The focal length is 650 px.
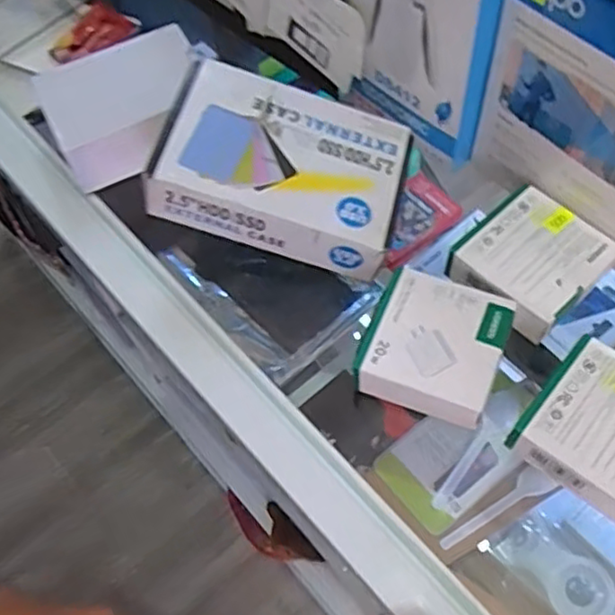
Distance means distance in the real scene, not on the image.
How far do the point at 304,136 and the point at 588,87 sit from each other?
16.9 centimetres

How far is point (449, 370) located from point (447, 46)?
192mm

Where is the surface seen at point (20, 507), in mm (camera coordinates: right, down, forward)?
(-626, 443, 1417)

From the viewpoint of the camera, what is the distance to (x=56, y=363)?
5.247 ft

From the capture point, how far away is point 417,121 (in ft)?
1.493

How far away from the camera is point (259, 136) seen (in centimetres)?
41.0

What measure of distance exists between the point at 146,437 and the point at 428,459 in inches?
40.28

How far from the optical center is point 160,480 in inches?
56.75

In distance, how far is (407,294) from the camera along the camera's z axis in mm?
387

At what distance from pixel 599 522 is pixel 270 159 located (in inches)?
22.70

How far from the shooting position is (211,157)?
0.398 metres

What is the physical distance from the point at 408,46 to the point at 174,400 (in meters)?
0.947

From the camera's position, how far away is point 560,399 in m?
0.344

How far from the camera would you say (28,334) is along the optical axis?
1.618 meters

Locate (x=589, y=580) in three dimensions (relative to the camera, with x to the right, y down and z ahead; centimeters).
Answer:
(31.2, 30.3, 67.7)

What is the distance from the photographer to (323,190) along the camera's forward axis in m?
0.408

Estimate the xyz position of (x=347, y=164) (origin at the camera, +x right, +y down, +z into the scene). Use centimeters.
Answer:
(2.7, -8.9, 42.1)
